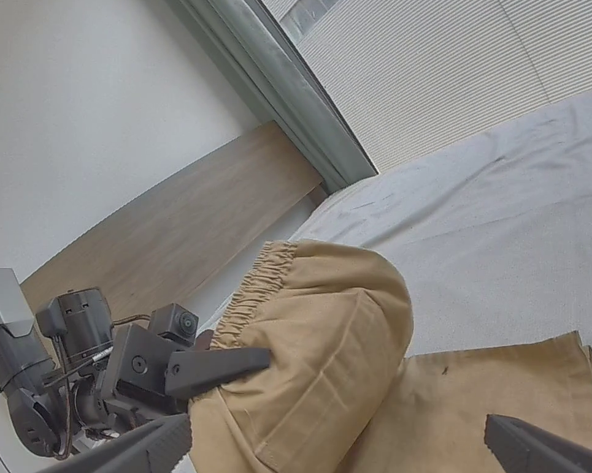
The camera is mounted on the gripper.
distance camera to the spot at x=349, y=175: 56 inches
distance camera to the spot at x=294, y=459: 6 inches
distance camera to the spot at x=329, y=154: 56 inches
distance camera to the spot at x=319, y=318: 7 inches
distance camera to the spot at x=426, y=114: 47 inches
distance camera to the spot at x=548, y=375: 7 inches
